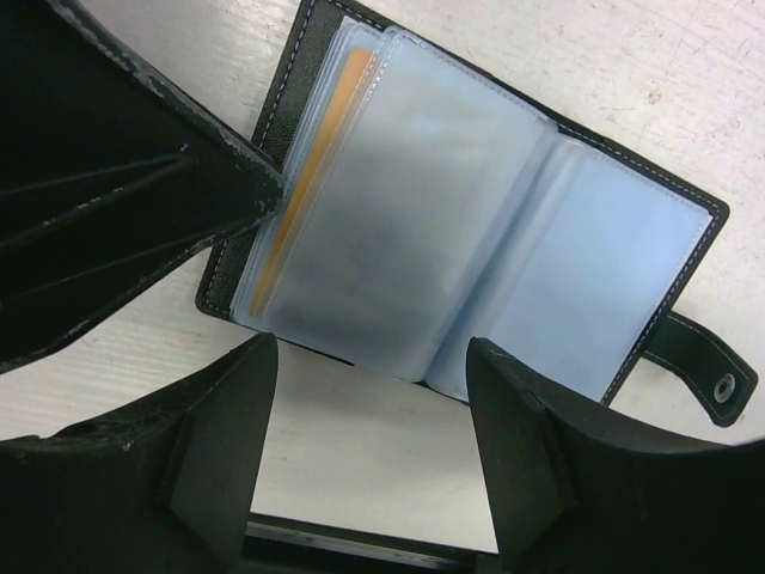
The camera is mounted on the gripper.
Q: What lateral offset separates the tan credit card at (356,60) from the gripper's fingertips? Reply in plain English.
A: Close to 0.4 centimeters to the left.
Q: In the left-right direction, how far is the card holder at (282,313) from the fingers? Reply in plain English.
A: About 2.8 centimeters to the left, I think.
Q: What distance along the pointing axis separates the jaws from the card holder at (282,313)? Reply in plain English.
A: 0.8 centimeters from the fingertips.
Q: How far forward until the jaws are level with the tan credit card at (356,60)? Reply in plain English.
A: The tan credit card at (356,60): 4.9 centimeters.
